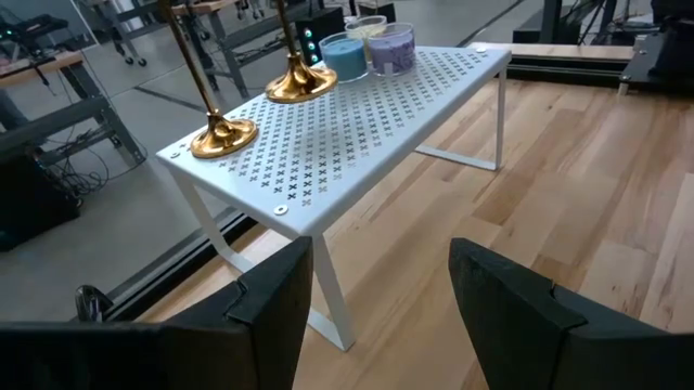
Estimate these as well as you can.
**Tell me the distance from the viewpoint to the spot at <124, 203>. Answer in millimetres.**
2535 millimetres

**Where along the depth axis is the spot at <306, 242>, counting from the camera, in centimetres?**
10 centimetres

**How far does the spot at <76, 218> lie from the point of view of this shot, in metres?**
2.51 metres

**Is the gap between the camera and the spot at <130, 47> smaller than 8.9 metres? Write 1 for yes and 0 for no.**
1

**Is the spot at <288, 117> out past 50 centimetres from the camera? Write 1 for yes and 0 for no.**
0

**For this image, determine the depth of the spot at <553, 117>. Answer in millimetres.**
566 millimetres

